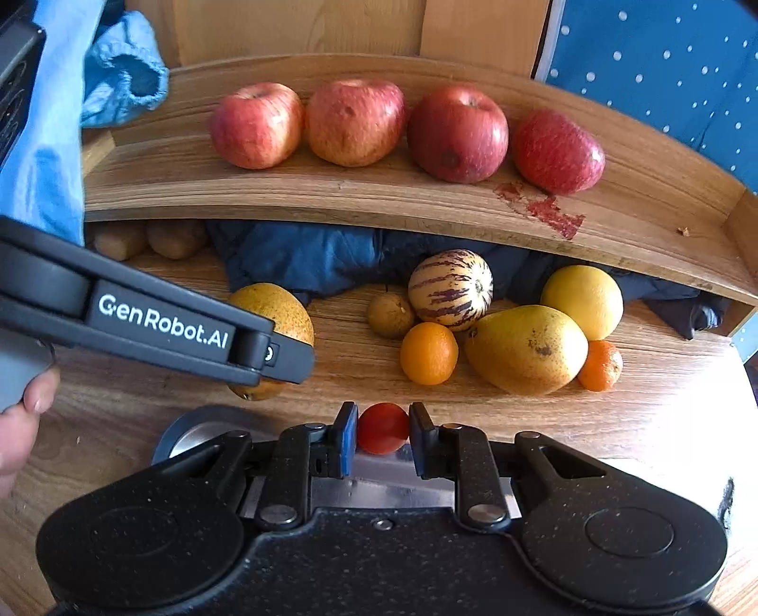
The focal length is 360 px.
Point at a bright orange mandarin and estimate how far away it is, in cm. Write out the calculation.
Pixel: (428, 353)
Opposite edges: (422, 385), (435, 322)
Apparent span = √((435 − 422)² + (385 − 322)²) = 64 px
Real span ≈ 3.5 cm
Depth = focal length × real span ÷ apparent span = 360 × 3.5 ÷ 64 = 19.7 cm
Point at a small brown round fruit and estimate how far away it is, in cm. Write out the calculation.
Pixel: (390, 314)
Opposite edges: (369, 326), (411, 305)
Apparent span = √((411 − 369)² + (326 − 305)²) = 47 px
Real span ≈ 2.9 cm
Depth = focal length × real span ÷ apparent span = 360 × 2.9 ÷ 47 = 22.2 cm
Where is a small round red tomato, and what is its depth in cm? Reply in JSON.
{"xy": [383, 428], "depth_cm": 13.4}
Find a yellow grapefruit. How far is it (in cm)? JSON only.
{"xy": [582, 295], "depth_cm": 20.1}
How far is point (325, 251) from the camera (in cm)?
21.4
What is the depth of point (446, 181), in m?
0.218
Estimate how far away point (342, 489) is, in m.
0.166
